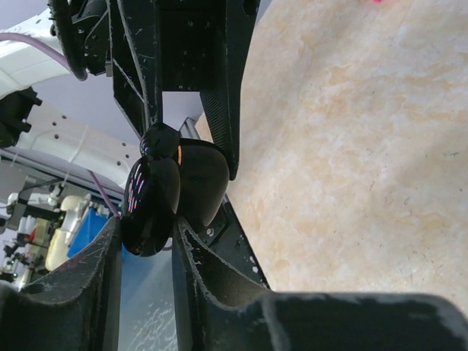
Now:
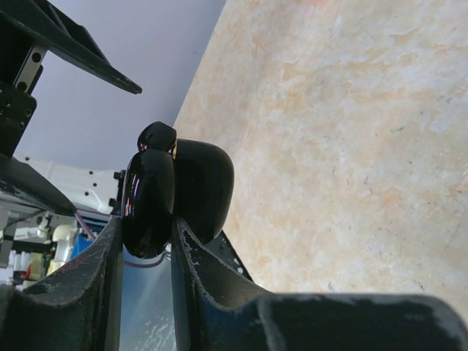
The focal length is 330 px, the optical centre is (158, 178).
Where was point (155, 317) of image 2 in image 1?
[159, 301]
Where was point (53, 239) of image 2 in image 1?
[61, 208]
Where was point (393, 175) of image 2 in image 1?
[438, 200]
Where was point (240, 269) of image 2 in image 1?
[255, 268]
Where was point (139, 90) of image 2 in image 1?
moved
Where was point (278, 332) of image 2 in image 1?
on the gripper
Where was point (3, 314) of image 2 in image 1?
on the gripper
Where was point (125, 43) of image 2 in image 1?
hidden
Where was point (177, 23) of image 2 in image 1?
hidden
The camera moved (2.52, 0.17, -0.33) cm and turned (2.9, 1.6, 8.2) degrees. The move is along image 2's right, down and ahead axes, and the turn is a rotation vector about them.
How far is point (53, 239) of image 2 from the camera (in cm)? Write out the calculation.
Same point in image 1: (61, 208)
Lens distortion: small
With the camera's turn undone = (61, 208) rotated by (-2.9, -1.6, -8.2) degrees = (57, 240)
Parallax in x = 57 - 53 = 4 px, too small to triangulate
Estimated depth ~ 157.8 cm
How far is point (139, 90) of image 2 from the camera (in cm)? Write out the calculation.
Same point in image 1: it moved, so can't triangulate
Estimated depth ~ 15.9 cm
